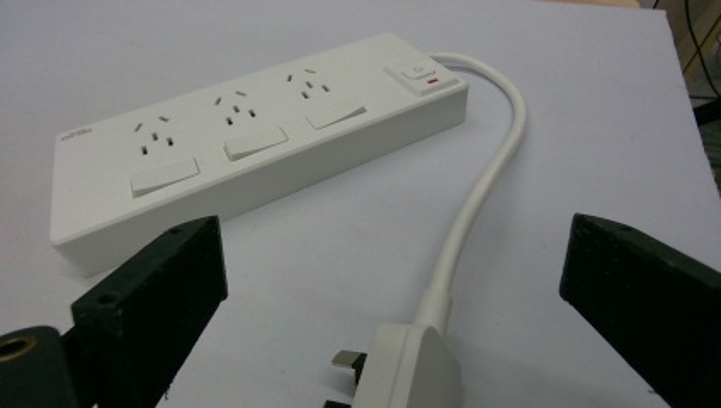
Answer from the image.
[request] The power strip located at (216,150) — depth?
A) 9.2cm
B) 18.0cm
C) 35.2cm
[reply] B
